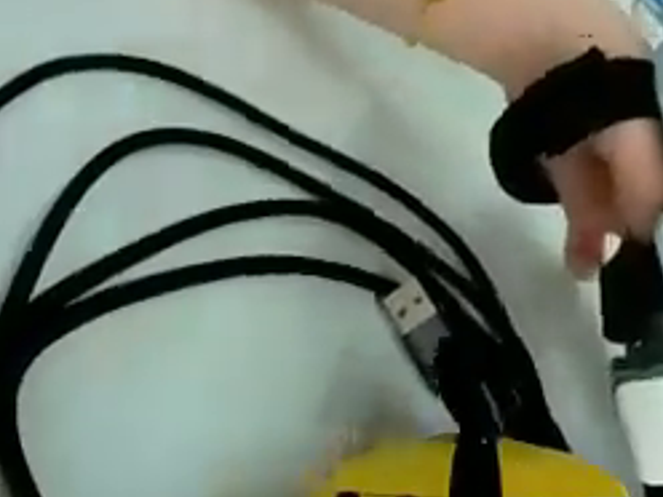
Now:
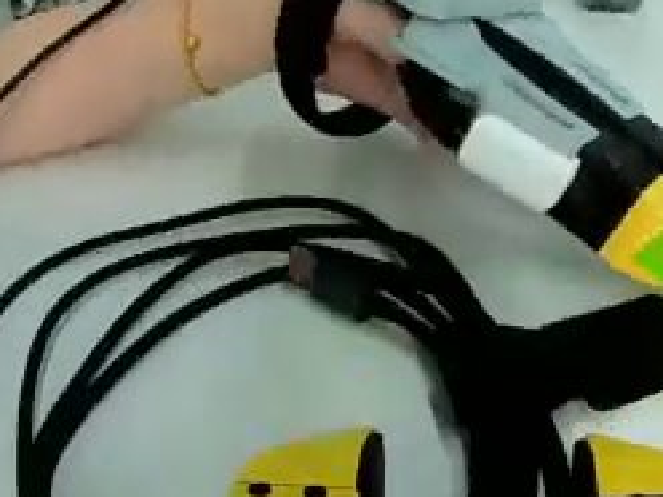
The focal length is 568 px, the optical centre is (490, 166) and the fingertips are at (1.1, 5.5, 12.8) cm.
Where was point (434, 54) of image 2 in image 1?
out of view
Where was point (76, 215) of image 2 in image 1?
[173, 21]
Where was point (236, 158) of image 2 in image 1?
[360, 104]
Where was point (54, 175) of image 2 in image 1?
out of view
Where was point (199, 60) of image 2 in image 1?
[434, 13]
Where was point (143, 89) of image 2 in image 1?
out of view
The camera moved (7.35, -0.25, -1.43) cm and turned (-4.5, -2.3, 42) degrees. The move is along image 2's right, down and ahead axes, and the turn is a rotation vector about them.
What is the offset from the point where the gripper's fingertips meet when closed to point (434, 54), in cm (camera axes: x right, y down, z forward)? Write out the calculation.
In image 1: out of view, so can't triangulate
Depth by eye ~ 16.6 cm
Right of the camera = (x - centre x) * depth / focal length = (434 - 490) * 16.6 / 568 = -1.6 cm
Down from the camera = (y - centre y) * depth / focal length = (54 - 166) * 16.6 / 568 = -3.3 cm
From the fingertips = (right, down, depth) - fingertips = (-1.6, -3.3, 16.6) - (1.1, 5.5, 12.8) = (-2.7, -8.8, 3.8) cm
Between the fingers? no
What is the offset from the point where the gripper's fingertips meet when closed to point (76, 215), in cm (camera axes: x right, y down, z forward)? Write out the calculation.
In image 1: (173, 21)
Lens distortion: too large to triangulate
Depth by eye ~ 19.9 cm
Right of the camera ~ -18.1 cm
Down from the camera ~ 2.1 cm
From the fingertips = (right, down, depth) - fingertips = (-18.1, 2.1, 19.9) - (1.1, 5.5, 12.8) = (-19.2, -3.4, 7.1) cm
Between the fingers? no
